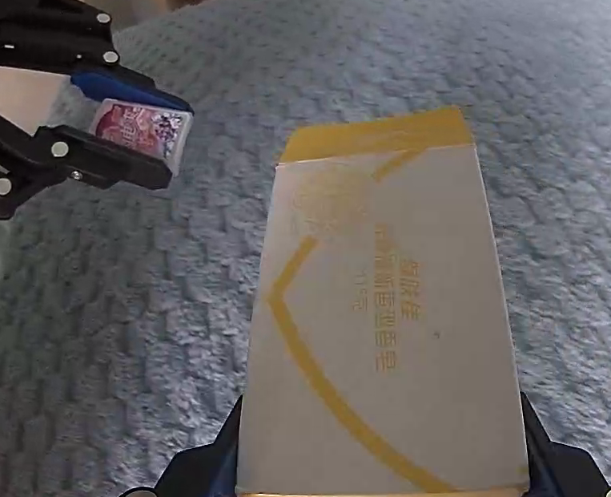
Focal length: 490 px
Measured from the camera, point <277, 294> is 119 mm away.
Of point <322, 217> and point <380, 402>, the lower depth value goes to point <380, 402>.
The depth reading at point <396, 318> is 107 mm.
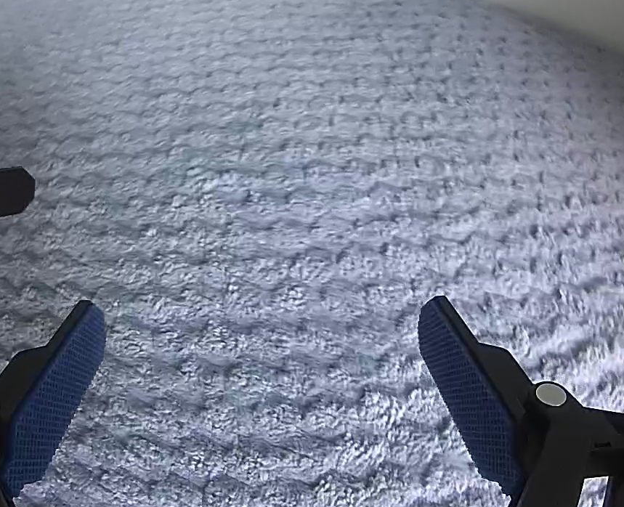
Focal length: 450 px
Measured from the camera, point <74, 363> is 91 mm away.
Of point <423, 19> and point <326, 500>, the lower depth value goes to point <326, 500>.
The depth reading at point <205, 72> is 347 mm.
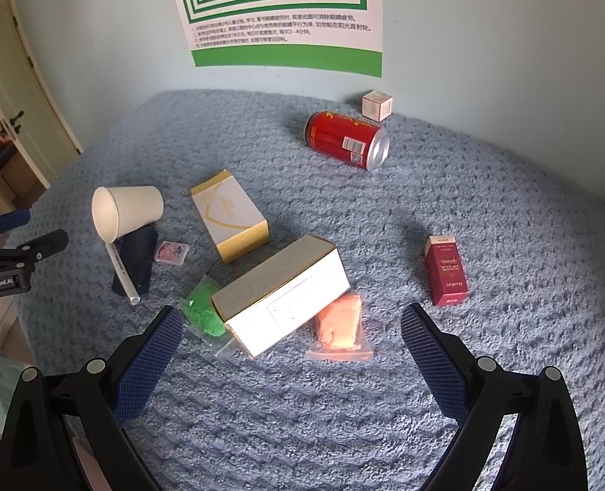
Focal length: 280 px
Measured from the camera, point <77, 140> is 1483 mm away.
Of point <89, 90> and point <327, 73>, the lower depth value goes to point <327, 73>.
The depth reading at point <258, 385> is 228 mm.
